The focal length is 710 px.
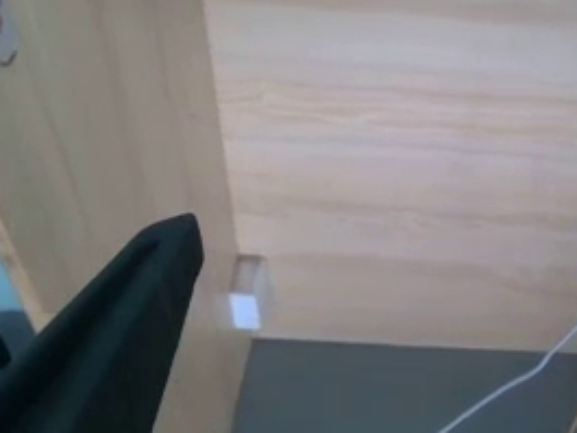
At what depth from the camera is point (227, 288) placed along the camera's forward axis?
1.087m

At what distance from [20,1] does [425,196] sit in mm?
703

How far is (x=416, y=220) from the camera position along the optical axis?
1080mm

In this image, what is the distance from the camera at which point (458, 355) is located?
1.249 m

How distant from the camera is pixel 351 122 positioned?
3.211 ft

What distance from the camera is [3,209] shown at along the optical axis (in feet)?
1.351

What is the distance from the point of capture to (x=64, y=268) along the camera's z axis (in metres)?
0.501

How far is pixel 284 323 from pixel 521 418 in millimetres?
430

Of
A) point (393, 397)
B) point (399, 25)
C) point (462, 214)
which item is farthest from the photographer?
point (393, 397)

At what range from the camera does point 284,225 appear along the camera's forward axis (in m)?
1.111

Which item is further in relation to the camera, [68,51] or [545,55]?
[545,55]

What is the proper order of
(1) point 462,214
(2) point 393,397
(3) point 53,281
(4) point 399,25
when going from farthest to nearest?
(2) point 393,397 → (1) point 462,214 → (4) point 399,25 → (3) point 53,281

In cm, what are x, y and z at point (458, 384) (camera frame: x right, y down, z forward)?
(28.6, 29.0, 121.1)

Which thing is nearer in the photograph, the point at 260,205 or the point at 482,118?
the point at 482,118

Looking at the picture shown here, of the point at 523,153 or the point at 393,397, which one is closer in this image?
the point at 523,153

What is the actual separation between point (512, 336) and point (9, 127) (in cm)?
100.5

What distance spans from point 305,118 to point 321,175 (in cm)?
9.5

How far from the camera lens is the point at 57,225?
48.6cm

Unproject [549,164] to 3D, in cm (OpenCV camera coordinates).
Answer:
(35.9, -6.9, 98.4)

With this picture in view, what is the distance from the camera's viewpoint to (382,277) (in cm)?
116.5

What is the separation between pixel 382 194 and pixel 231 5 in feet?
1.075

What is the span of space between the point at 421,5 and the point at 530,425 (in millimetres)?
698

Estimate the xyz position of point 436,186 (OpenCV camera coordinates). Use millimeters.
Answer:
(208, -38, 1031)
